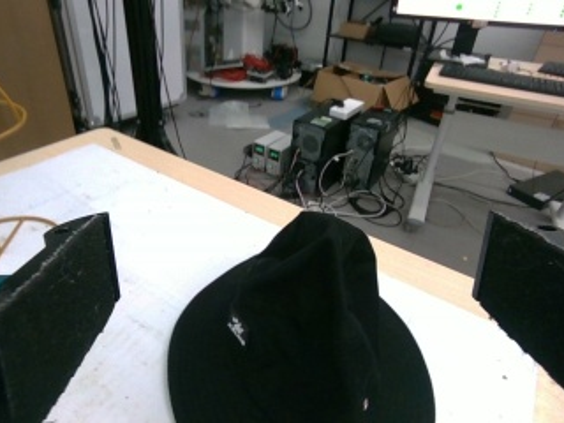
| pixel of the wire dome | Not in the image |
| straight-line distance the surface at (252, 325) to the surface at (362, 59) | 3418 millimeters |
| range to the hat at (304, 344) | 293 millimeters |
